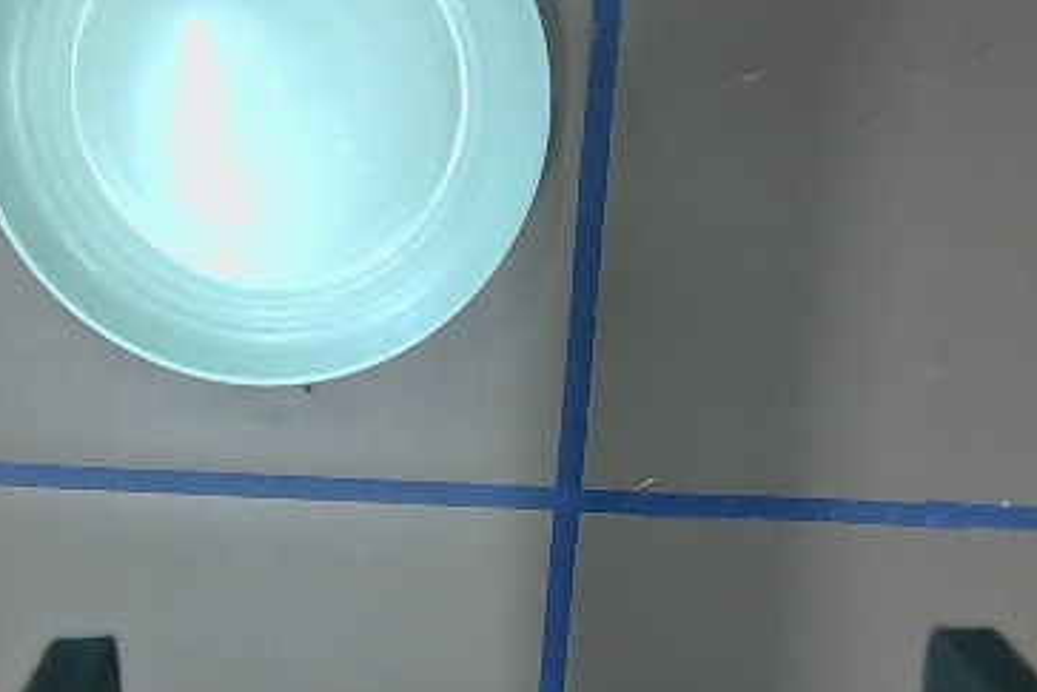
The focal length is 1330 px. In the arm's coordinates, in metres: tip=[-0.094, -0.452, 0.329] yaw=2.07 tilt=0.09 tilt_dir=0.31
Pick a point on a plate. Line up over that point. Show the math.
Plate: pixel (260, 41)
Spot straight below the gripper: (492, 187)
Offset right in the image ≈ -0.079 m
Offset up in the image ≈ 0.050 m
Image right, in the arm's axes = (cos(yaw), sin(yaw)) = (cos(2.07), sin(2.07)) = (-0.479, 0.878)
Image up, in the arm's axes = (-sin(yaw), cos(yaw)) = (-0.878, -0.479)
Move = offset right · image right + offset up · image up = -0.079 · (-0.479, 0.878) + 0.050 · (-0.878, -0.479) = (-0.006, -0.093) m
Goal = tip + move = (-0.094, -0.452) + (-0.006, -0.093) = (-0.100, -0.545) m
Length of the move = √((-0.006)² + (-0.093)²) = 0.093 m
Lined up before moving (within 0.02 m)? 0.093 ≥ 0.02, so no
